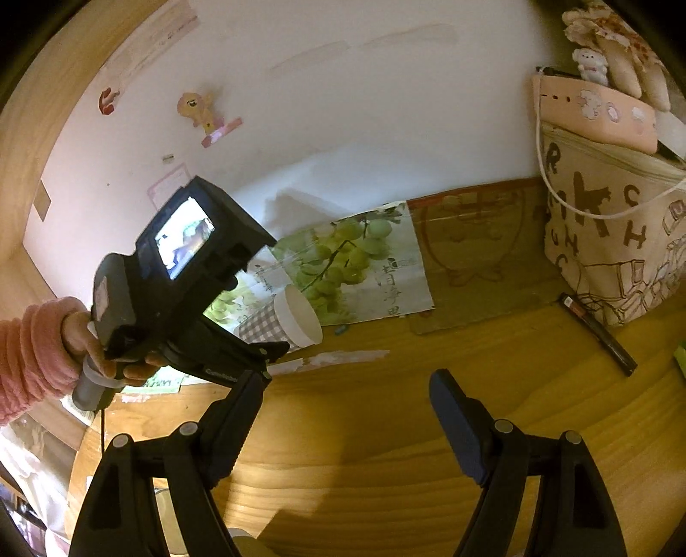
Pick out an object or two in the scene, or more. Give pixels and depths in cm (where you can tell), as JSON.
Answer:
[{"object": "pony sticker", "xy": [199, 107], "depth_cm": 17.2}, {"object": "lettered canvas tote bag", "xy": [609, 240]}, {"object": "dark pen", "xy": [600, 334]}, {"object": "wooden table", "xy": [386, 428], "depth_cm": 19.8}, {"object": "paper cup", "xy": [285, 321], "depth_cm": 24.9}]

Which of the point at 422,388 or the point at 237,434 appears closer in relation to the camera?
the point at 237,434

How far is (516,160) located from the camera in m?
0.20

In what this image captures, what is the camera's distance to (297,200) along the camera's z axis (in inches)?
9.72

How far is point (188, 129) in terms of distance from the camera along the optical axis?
18.6 cm

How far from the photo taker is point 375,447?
188 millimetres

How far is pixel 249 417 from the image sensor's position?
0.10 m

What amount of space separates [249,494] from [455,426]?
210mm

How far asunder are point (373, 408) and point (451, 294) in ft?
0.47

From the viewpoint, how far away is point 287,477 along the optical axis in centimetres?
19.0

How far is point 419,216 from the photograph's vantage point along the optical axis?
0.25m

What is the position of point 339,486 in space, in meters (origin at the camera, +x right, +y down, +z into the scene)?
(-0.006, 0.146, 0.172)

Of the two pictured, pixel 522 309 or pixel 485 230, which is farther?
pixel 485 230

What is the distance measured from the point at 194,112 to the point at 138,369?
233 millimetres

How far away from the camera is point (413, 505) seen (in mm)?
144

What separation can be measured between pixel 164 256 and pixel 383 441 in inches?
7.83

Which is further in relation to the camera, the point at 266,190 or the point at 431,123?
the point at 266,190

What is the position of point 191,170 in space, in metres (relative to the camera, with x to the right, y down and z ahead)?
(-0.163, -0.138, 0.218)
